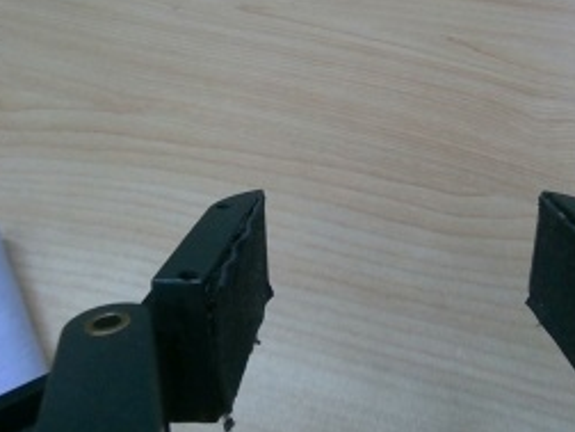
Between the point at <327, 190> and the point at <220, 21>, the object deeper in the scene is the point at <220, 21>.
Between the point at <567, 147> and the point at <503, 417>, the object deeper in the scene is the point at <567, 147>.
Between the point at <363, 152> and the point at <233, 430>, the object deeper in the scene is the point at <363, 152>.
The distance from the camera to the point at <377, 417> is 0.14 meters.
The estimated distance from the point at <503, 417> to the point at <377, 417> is 0.04 meters.
